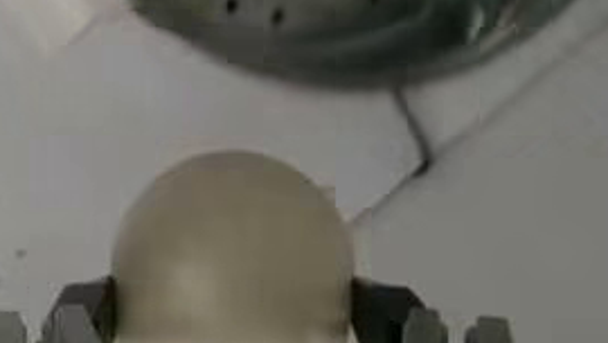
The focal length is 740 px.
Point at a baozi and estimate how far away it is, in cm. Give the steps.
Position in the image: (230, 256)
Endpoints: (113, 255), (354, 258)
Apparent span = sqrt((354 - 113)^2 + (258 - 255)^2) = 241 px
Actual span: about 7.5 cm
Depth = focal length * actual span / apparent span = 740 * 7.5 / 241 = 23.0 cm
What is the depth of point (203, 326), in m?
0.21
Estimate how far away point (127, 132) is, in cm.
51.5
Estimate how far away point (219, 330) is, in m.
0.21
